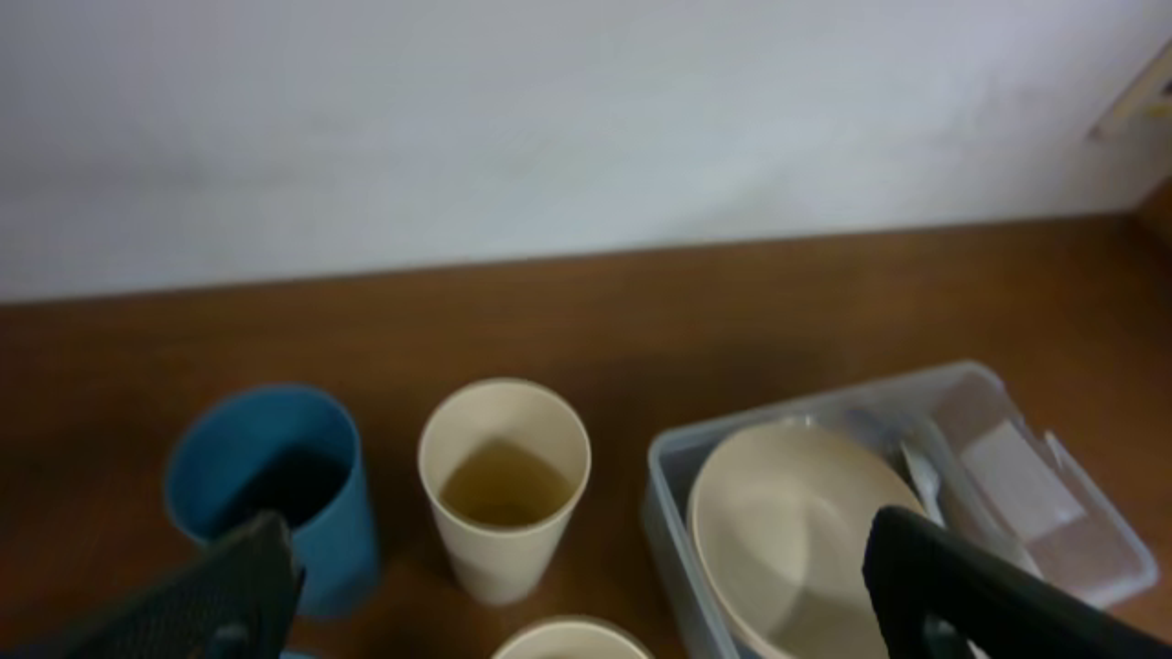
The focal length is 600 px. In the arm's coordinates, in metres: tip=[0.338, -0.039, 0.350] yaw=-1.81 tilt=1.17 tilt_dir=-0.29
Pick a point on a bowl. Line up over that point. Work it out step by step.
Bowl: at (792, 491)
Spot straight below the gripper: below the picture
Gap right in the picture ≈ 0.203 m
Gap up in the picture ≈ 0.172 m
Picture right, in the arm's axes = (cos(yaw), sin(yaw)) = (cos(-1.81), sin(-1.81)) = (-0.237, -0.972)
Picture up, in the arm's axes = (-sin(yaw), cos(yaw)) = (0.972, -0.237)
Move = gap right × picture right + gap up × picture up = 0.203 × (-0.237, -0.972) + 0.172 × (0.972, -0.237) = (0.119, -0.238) m
New position = tip + move = (0.338, -0.039) + (0.119, -0.238) = (0.457, -0.277) m
Length of the move = √(0.119² + (-0.238)²) = 0.266 m
Lined up before moving (within 0.02 m)? 0.266 ≥ 0.02, so no
